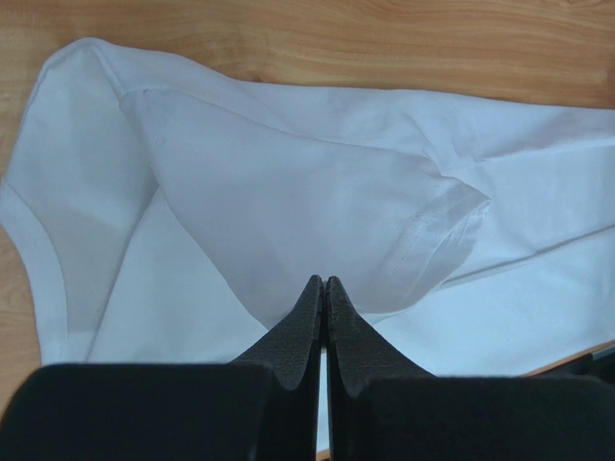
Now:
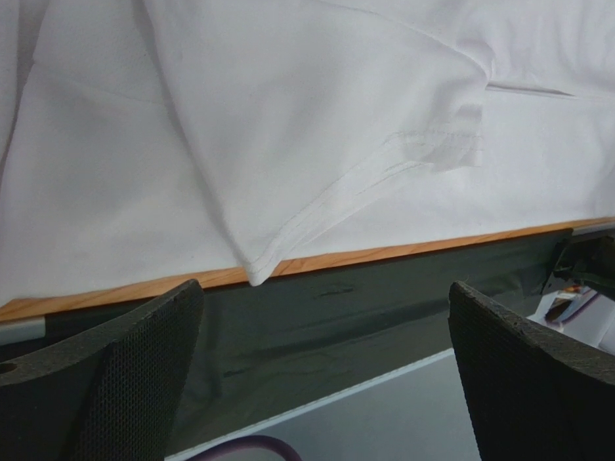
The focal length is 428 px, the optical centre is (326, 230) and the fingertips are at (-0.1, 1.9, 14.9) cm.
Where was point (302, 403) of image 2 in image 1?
out of view
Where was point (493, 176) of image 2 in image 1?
[458, 341]
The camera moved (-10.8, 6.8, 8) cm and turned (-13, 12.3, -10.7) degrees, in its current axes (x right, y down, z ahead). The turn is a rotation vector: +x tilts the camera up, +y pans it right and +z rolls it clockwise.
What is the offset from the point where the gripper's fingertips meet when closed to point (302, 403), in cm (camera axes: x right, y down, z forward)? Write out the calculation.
Match in image 1: out of view, so can't triangulate
Estimated depth ≈ 32.4 cm
Right of the camera = (x - centre x) · depth / focal length = (302 - 326) · 32.4 / 428 = -1.8 cm
Down from the camera = (y - centre y) · depth / focal length = (403 - 230) · 32.4 / 428 = 13.1 cm
Offset = (right, down, depth) - fingertips = (-1.8, 13.1, 32.4) - (-0.1, 1.9, 14.9) = (-1.7, 11.2, 17.5) cm
Is that point where the fingertips would close? no
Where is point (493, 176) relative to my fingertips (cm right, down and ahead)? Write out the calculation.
Match in image 1: (458, 341)
Lens distortion: small
Without the rotation = (458, 341) rotated by (13, -12.3, 10.7) degrees = (347, 252)
Disparity in x = 347 - 493 = -146 px
Pixels from centre = 347 - 326 = 21 px
Depth = (focal length · move right - pixels from centre · move ahead) / disparity = (428 · (-10.8) - 21 · 8) / (-146) = (-4622.4 - 168) / (-146) = -4790.4 / (-146) = 32.8 cm
Right of the camera = (x - centre x) · depth / focal length = (493 - 326) · 32.8 / 428 = 12.8 cm
Down from the camera = (y - centre y) · depth / focal length = (176 - 230) · 32.8 / 428 = -4.1 cm
Offset = (right, down, depth) - fingertips = (12.8, -4.1, 32.8) - (-0.1, 1.9, 14.9) = (12.9, -6.0, 17.9) cm
Is that point where the fingertips would close? no
